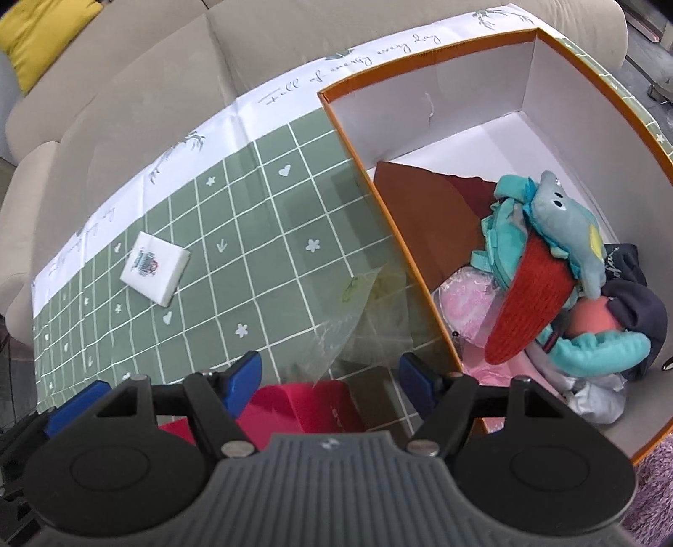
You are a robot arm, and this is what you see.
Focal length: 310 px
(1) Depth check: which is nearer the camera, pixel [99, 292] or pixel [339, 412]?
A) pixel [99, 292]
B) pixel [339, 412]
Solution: B)
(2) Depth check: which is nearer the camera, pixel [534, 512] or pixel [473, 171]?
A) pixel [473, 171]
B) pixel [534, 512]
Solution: B)
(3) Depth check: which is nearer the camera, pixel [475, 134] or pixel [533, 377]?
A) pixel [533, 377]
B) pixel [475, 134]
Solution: A)
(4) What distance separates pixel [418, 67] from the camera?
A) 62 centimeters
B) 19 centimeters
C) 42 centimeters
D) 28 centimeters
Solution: B)
